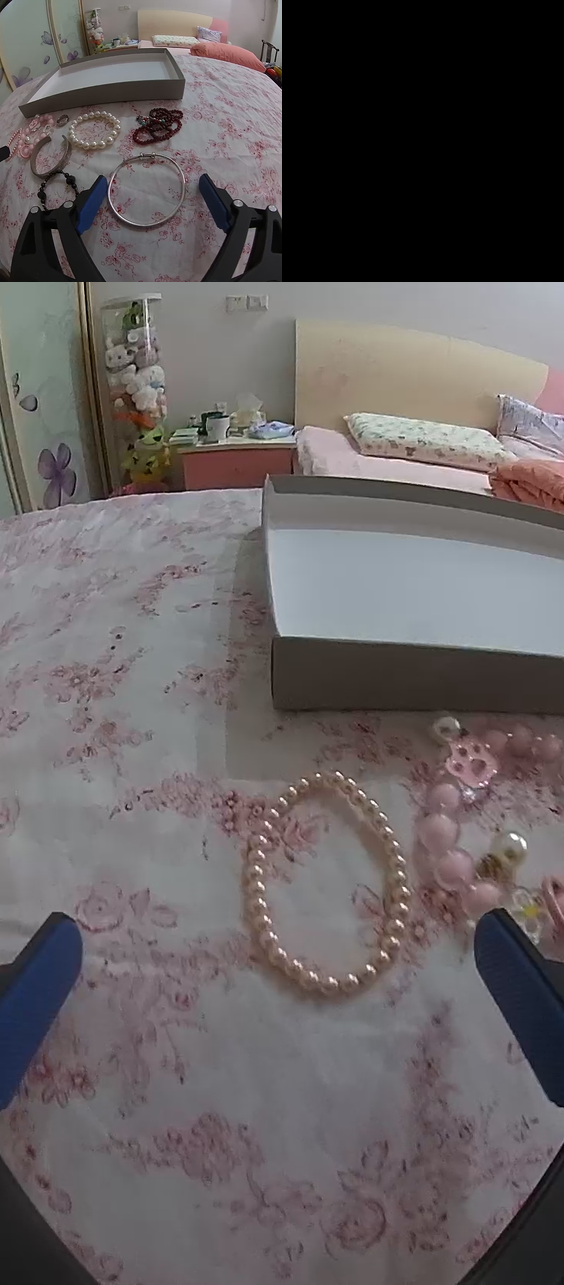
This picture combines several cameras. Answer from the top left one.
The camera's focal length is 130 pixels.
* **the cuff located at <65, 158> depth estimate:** 13.7 cm.
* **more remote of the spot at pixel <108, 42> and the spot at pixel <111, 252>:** The spot at pixel <108, 42>.
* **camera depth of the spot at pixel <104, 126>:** 16.7 cm.
